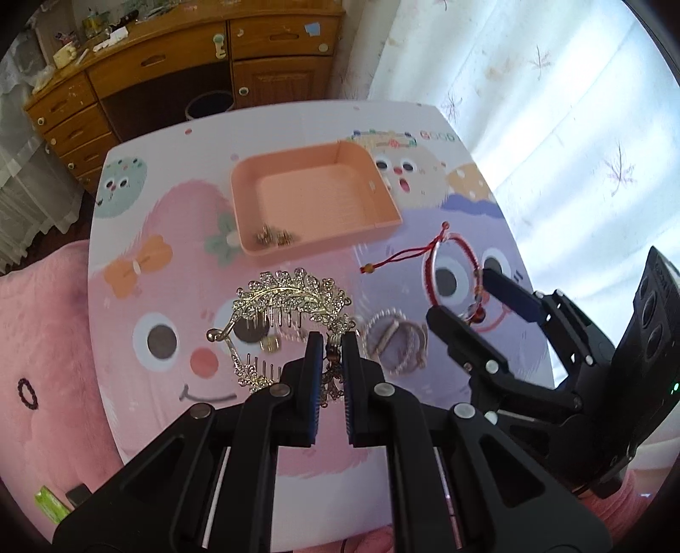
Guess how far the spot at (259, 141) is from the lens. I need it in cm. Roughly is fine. 35 cm
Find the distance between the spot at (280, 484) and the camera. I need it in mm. 217 mm
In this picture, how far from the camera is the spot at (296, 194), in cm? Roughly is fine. 33 cm
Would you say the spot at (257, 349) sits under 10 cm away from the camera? no
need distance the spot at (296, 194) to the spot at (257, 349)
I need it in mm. 198 mm
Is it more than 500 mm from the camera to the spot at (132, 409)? no
